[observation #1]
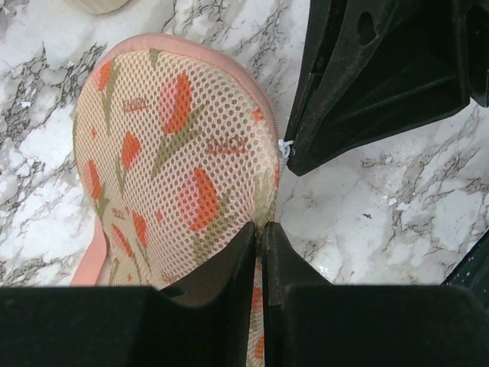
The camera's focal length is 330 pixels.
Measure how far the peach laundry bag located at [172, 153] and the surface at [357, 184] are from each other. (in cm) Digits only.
18.8
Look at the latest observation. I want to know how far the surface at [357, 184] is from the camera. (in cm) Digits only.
29.1
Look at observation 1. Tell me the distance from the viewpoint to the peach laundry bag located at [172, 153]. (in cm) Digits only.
16.1
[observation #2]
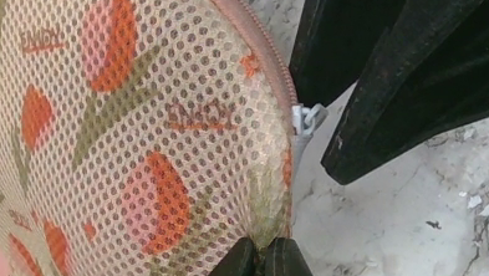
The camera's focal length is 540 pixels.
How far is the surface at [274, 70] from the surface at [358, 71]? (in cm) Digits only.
2.6
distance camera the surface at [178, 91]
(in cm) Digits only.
14.6
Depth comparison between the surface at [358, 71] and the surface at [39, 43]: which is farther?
surface at [39, 43]
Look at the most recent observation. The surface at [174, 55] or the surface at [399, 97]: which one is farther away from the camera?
surface at [174, 55]
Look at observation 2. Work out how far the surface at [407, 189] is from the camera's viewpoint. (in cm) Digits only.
29.2
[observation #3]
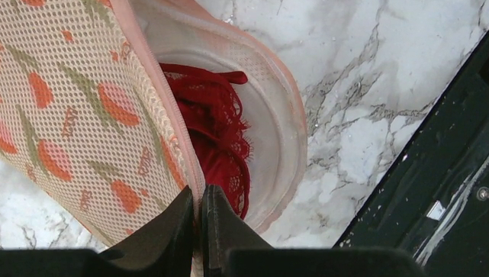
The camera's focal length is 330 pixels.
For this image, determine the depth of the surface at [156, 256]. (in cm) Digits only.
6.9
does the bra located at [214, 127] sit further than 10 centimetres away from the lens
yep
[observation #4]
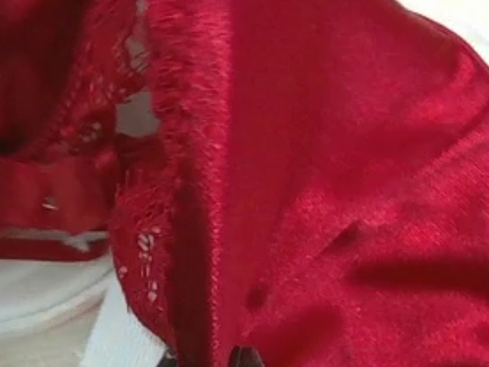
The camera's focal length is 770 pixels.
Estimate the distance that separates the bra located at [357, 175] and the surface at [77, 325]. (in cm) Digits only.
11.2
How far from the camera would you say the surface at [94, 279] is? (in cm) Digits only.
22.8
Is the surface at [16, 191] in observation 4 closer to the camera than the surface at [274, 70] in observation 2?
nope
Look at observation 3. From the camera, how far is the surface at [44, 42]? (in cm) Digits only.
17.0
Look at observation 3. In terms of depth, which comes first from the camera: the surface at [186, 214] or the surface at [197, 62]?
surface at [186, 214]
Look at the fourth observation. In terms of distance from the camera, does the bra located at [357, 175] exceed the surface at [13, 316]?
nope
